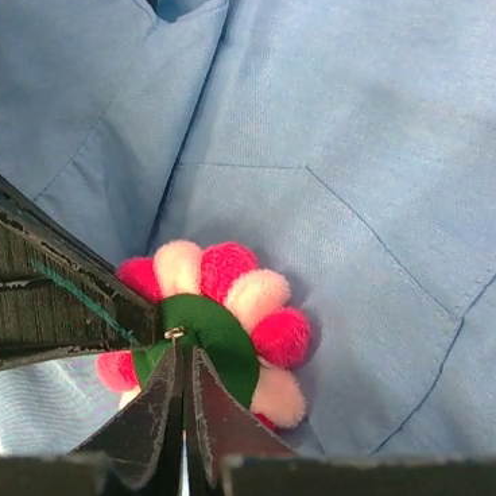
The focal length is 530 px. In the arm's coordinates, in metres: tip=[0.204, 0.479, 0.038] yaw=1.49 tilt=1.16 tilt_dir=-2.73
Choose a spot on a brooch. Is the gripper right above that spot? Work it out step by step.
Brooch: at (236, 285)
Going straight down, the gripper lands at: (233, 354)
Gap right in the image ≈ 0.013 m
Gap up in the image ≈ 0.020 m
Image right, in the arm's axes = (cos(yaw), sin(yaw)) = (cos(1.49), sin(1.49)) = (0.081, 0.997)
Image up, in the arm's axes = (-sin(yaw), cos(yaw)) = (-0.997, 0.081)
Move = gap right × image right + gap up × image up = 0.013 × (0.081, 0.997) + 0.020 × (-0.997, 0.081) = (-0.019, 0.015) m
New position = tip + move = (0.204, 0.479) + (-0.019, 0.015) = (0.185, 0.494) m
Length of the move = √((-0.019)² + 0.015²) = 0.024 m
Lined up (within 0.02 m)? 0.024 ≥ 0.02, so no
